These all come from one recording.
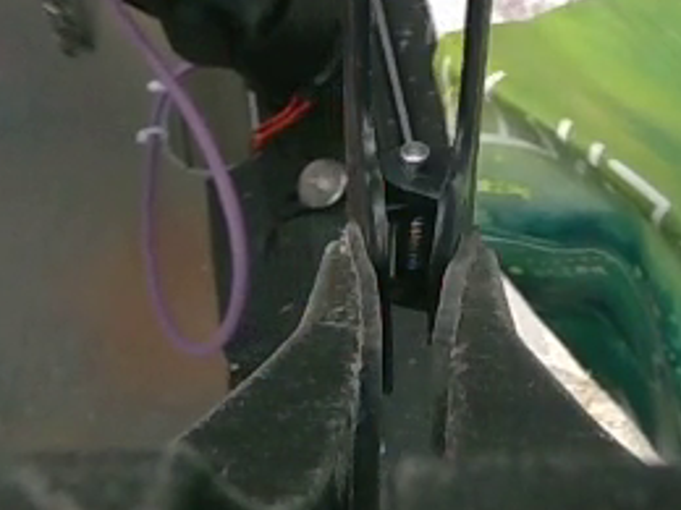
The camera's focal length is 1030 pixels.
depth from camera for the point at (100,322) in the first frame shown 0.63 m.
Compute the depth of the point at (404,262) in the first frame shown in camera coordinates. 0.14 m.
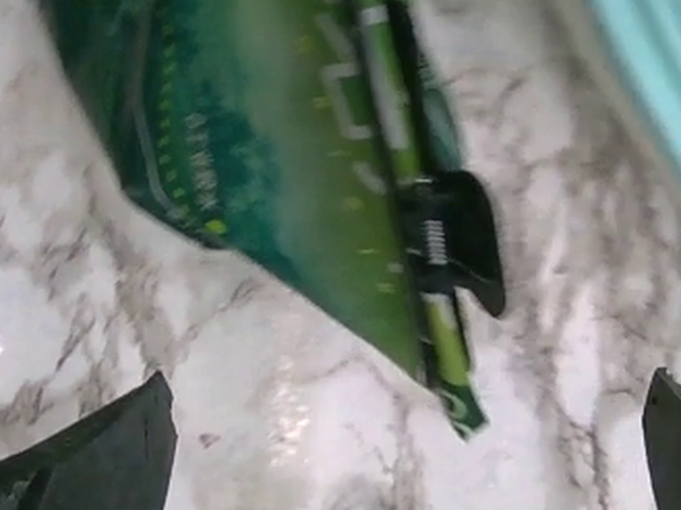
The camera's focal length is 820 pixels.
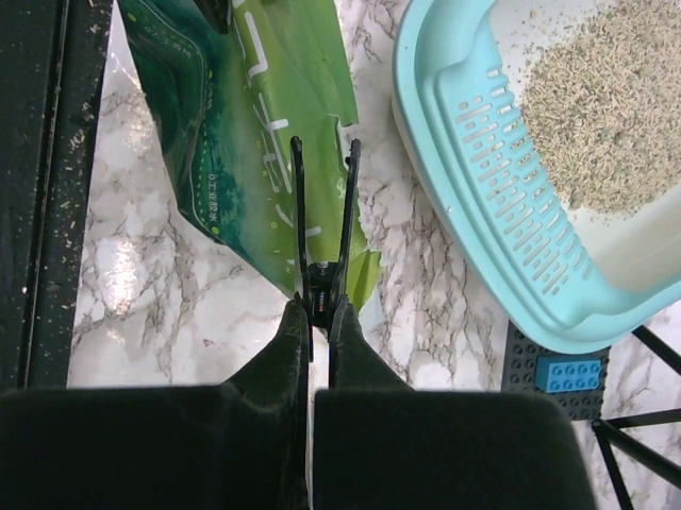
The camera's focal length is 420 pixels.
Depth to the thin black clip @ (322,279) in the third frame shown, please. 0.14 m.
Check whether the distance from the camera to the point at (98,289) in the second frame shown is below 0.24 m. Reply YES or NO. NO.
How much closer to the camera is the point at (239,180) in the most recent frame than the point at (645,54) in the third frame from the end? 0.11 m.
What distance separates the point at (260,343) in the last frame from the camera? 0.38 m.
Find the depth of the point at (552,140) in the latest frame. 0.40 m.
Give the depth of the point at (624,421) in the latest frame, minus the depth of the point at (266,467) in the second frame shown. 0.07 m.
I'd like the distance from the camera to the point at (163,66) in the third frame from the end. 0.65 m.
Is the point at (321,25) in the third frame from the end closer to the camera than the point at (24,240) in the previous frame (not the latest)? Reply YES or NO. NO.
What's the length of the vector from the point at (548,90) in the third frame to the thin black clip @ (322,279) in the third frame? 0.37 m.
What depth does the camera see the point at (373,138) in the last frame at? 0.38 m.
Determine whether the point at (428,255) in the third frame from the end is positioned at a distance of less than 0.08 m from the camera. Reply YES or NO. NO.
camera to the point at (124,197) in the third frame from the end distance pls 0.66 m.
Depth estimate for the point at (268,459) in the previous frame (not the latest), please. 0.38 m.
